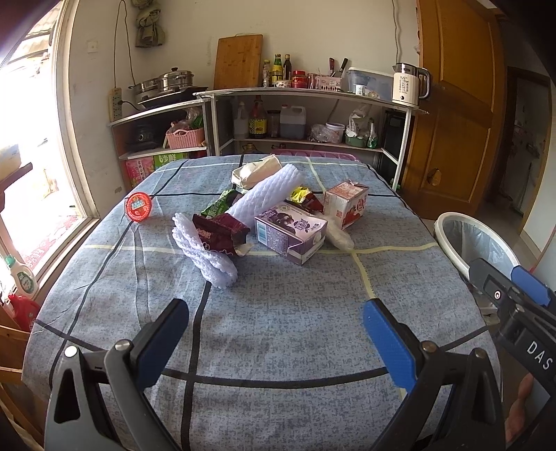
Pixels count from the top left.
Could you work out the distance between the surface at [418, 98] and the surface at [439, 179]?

0.604m

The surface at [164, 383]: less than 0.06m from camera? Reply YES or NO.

NO

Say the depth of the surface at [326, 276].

0.221m

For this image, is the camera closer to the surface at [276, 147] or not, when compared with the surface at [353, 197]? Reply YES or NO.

NO

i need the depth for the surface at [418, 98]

0.697m

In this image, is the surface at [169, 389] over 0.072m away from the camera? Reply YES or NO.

YES

